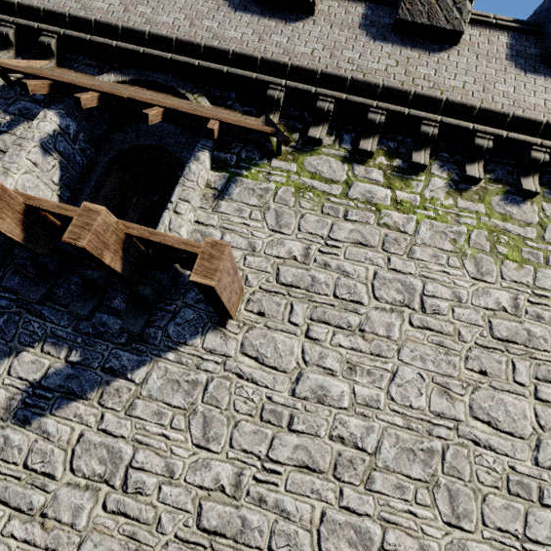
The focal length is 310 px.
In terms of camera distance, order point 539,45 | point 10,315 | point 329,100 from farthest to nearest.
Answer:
point 539,45 > point 329,100 > point 10,315

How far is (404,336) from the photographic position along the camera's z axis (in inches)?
194

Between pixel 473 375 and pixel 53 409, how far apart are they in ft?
20.6

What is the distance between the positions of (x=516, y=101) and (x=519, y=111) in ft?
0.77

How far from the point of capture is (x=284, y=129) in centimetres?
627

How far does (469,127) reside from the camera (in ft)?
19.1

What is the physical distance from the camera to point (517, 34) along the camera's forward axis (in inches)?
257

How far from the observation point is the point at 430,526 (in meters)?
4.10

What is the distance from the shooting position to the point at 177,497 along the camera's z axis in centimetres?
417

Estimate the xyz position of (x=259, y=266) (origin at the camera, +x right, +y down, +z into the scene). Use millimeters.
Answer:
(-264, -147, 5290)

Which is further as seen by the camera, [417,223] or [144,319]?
[417,223]

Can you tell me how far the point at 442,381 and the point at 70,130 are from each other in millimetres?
8383

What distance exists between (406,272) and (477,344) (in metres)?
1.53

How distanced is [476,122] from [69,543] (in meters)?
9.23

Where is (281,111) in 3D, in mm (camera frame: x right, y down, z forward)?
(119, -3329, 6382)

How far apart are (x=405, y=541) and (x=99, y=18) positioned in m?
10.7

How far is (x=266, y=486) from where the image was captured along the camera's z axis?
4.23 m

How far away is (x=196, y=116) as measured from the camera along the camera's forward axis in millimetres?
5757

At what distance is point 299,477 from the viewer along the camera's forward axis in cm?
427

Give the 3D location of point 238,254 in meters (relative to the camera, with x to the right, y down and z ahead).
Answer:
(-0.64, -0.37, 5.36)

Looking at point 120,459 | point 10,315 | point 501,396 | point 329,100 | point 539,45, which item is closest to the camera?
point 120,459

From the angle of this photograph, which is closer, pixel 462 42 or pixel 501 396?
pixel 501 396

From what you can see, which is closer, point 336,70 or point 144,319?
point 144,319
